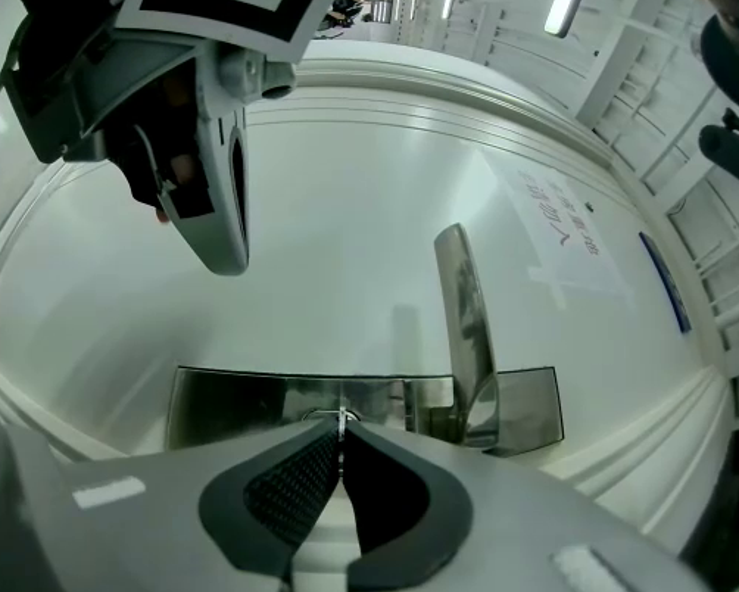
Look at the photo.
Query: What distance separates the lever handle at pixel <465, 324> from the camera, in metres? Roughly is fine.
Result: 0.11 m
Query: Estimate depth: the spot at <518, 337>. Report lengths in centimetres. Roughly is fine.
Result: 19 cm
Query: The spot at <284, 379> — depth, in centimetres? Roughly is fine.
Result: 14 cm
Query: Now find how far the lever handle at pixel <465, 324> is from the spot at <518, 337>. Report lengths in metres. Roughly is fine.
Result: 0.12 m
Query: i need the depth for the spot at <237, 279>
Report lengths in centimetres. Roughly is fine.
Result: 18 cm
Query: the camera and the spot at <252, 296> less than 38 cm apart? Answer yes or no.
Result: yes
